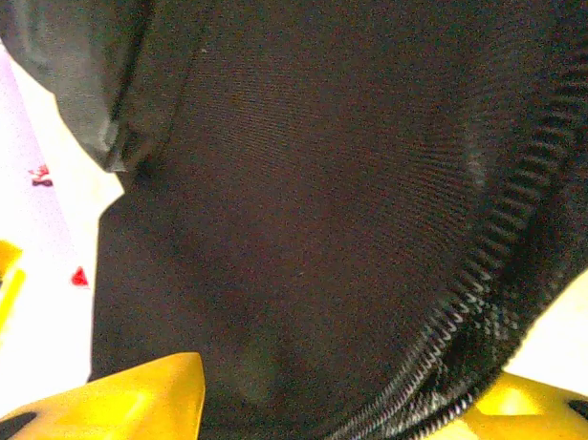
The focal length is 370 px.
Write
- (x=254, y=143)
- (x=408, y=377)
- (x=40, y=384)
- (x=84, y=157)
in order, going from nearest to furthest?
(x=408, y=377) < (x=254, y=143) < (x=84, y=157) < (x=40, y=384)

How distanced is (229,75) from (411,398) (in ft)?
0.501

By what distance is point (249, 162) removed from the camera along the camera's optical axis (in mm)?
178

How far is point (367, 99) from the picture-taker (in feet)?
0.438

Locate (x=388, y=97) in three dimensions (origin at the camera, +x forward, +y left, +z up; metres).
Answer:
(0.127, -0.032, 0.042)

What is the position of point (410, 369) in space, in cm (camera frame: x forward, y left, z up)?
(8.4, -2.6, -3.4)

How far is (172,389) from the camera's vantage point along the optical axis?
78 millimetres

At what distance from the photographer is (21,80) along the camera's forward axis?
1.680 feet

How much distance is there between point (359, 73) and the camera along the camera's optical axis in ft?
0.444

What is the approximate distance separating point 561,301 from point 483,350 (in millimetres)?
64

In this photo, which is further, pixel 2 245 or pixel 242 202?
pixel 2 245

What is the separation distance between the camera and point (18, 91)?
23.33 inches

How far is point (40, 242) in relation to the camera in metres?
0.575

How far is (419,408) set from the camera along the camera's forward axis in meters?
0.085

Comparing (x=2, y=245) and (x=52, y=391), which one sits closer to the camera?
(x=2, y=245)

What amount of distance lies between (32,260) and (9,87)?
27.9 cm

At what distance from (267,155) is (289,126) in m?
0.018
